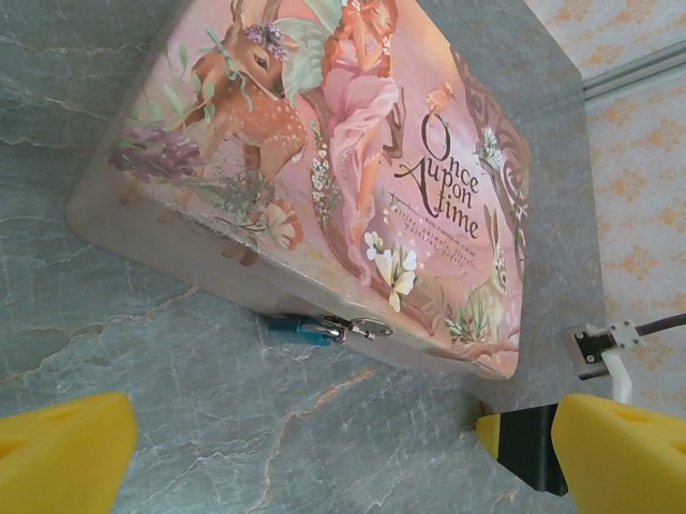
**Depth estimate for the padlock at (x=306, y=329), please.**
21.1 centimeters

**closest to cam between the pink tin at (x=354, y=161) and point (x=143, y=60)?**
the pink tin at (x=354, y=161)

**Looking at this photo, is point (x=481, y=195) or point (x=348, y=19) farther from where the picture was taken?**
point (x=481, y=195)

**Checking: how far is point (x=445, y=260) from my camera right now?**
21.8 centimeters

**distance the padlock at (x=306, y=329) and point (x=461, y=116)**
15.6 centimeters

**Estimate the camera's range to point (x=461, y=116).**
25.1 centimeters

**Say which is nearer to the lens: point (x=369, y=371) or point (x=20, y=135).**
point (x=20, y=135)

